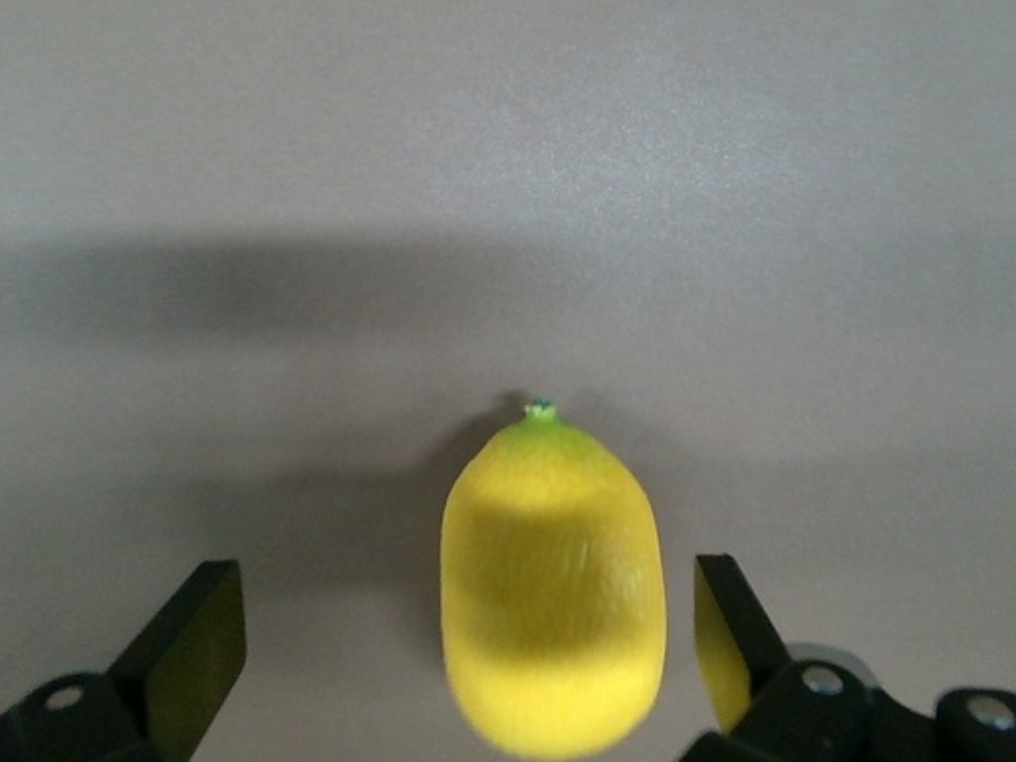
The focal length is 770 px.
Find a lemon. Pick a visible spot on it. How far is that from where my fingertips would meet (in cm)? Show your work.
Where the fingertips would meet: at (469, 568), depth ≈ 16.4 cm
Lemon: at (552, 592), depth ≈ 18.0 cm
Ahead = object depth − fingertip depth = 18.0 − 16.4 = 1.6 cm
Right of the fingertips ≈ 1.8 cm
Down from the fingertips ≈ 1.2 cm
Straight-line distance = √(ahead² + right² + down²) = √(1.6² + 1.8² + 1.2²) = 2.7 cm
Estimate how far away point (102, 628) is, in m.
0.237
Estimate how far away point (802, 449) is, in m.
0.241
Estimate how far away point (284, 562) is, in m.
0.238
